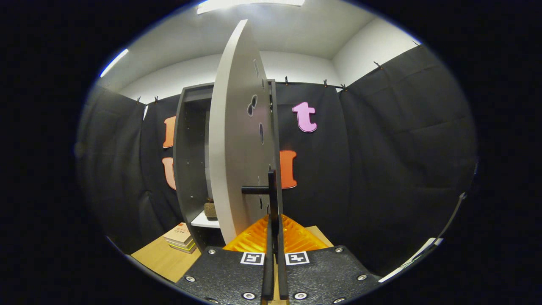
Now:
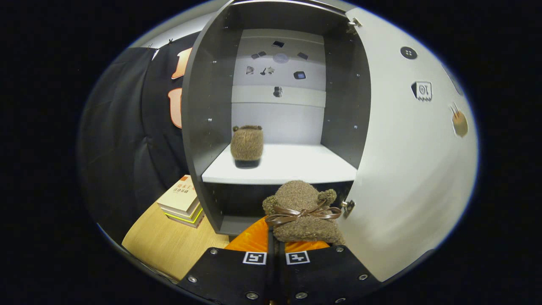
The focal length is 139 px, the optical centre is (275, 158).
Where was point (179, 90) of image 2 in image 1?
[171, 160]
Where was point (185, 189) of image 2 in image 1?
[182, 231]
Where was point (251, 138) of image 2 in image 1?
[211, 208]
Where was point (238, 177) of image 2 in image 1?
[208, 224]
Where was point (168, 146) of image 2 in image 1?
[167, 200]
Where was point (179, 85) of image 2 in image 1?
[170, 155]
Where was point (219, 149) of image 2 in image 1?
[200, 208]
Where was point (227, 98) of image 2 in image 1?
[202, 175]
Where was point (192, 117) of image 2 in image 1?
[182, 195]
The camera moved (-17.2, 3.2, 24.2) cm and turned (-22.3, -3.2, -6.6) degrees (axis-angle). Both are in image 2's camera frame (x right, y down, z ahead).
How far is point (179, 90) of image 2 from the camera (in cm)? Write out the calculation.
In image 1: (171, 160)
Lens distortion: too large to triangulate
Depth ≈ 51.6 cm
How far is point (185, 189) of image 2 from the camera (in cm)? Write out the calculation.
In image 1: (182, 231)
Lens distortion: too large to triangulate
Depth ≈ 45.8 cm
